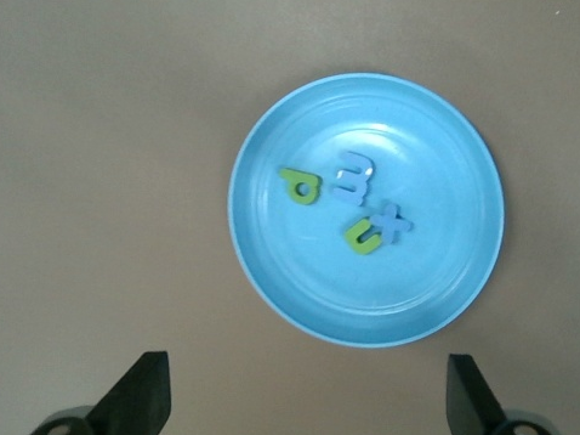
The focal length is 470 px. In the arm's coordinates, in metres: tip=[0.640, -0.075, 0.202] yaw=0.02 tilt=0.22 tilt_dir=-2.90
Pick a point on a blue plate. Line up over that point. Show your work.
Blue plate: at (467, 271)
Spot straight below the gripper: (379, 247)
Gap right in the image ~ 0.065 m
Gap up in the image ~ -0.013 m
Image right, in the arm's axes = (cos(yaw), sin(yaw)) = (cos(0.02), sin(0.02)) = (1.000, 0.020)
Image up, in the arm's axes = (-sin(yaw), cos(yaw)) = (-0.020, 1.000)
Move = gap right * image right + gap up * image up = 0.065 * (1.000, 0.020) + (-0.013) * (-0.020, 1.000) = (0.065, -0.012) m
Target = tip + move = (0.640, -0.075) + (0.065, -0.012) = (0.705, -0.087) m
Length of the move = sqrt(0.065**2 + (-0.012)**2) = 0.066 m
Already lined up (within 0.02 m)? 0.066 >= 0.02, so no
